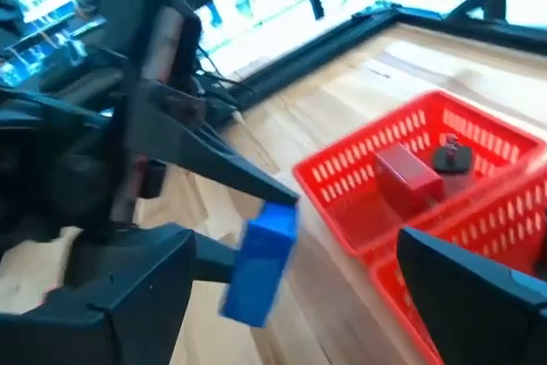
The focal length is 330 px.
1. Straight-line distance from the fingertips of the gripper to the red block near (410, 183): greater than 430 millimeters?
No.
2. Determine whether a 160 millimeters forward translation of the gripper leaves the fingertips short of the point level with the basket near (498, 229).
No.
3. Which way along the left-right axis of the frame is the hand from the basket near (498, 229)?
Left.
